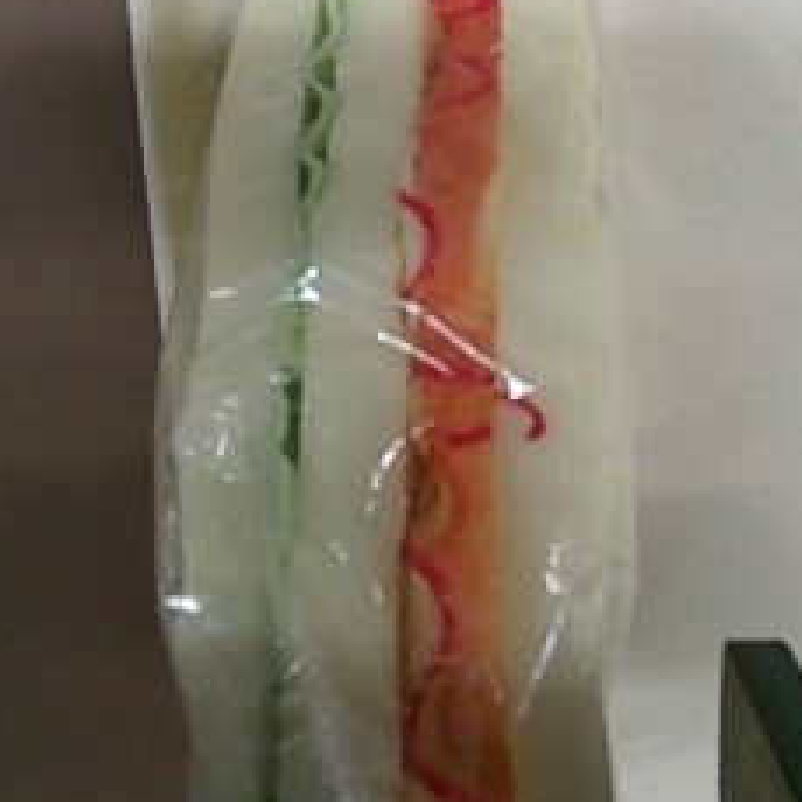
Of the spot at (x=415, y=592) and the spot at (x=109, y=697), the spot at (x=415, y=592) is higher.
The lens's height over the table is 210 mm.
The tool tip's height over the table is 70 mm.
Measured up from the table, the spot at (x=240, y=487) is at 75 mm.
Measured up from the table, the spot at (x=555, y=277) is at 53 mm.
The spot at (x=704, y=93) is 0 mm above the table.
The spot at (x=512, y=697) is 86 mm above the table.
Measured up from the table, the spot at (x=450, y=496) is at 75 mm.
